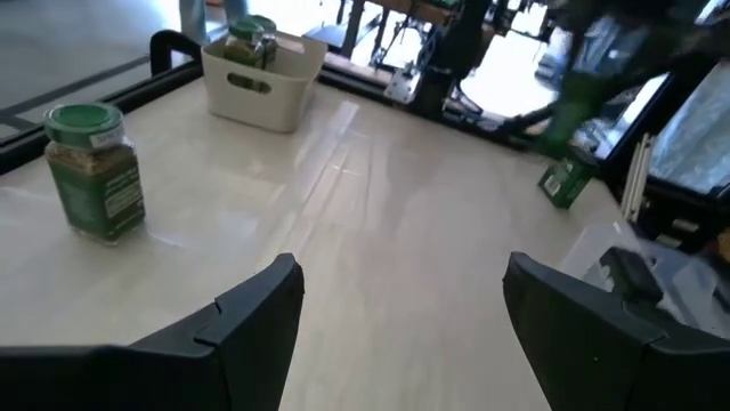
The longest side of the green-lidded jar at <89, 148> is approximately 4.2in.
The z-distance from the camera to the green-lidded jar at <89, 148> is 10.3in.
